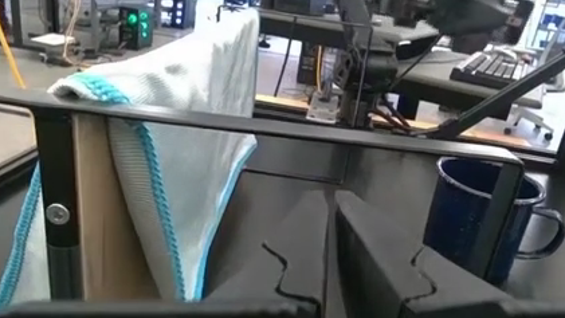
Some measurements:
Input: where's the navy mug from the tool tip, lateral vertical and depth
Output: 14.1 cm to the right, 15.1 cm down and 26.0 cm forward
